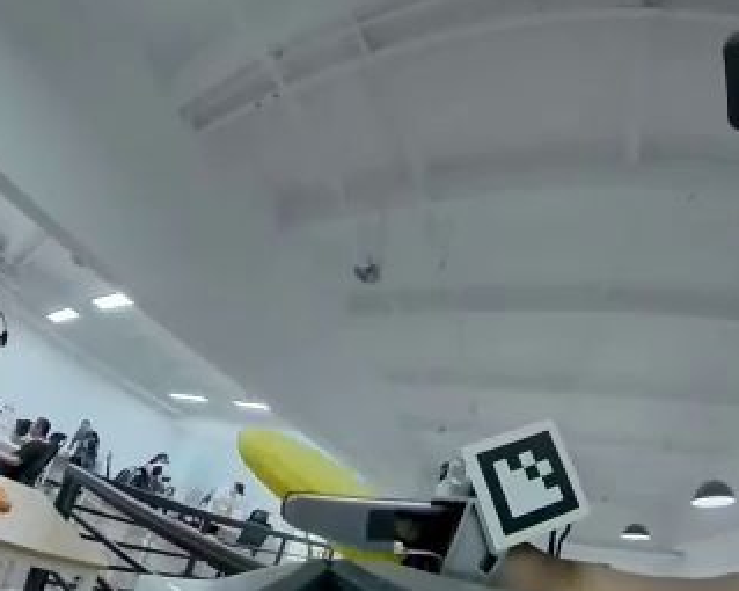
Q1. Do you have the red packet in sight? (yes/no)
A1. no

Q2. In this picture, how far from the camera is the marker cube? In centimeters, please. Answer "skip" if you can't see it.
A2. The range from the camera to the marker cube is 18cm.

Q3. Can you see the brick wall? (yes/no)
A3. no

